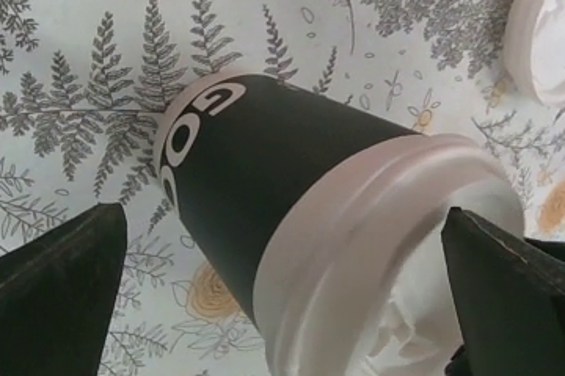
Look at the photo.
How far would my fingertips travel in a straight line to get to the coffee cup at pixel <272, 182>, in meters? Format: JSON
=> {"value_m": 0.021}
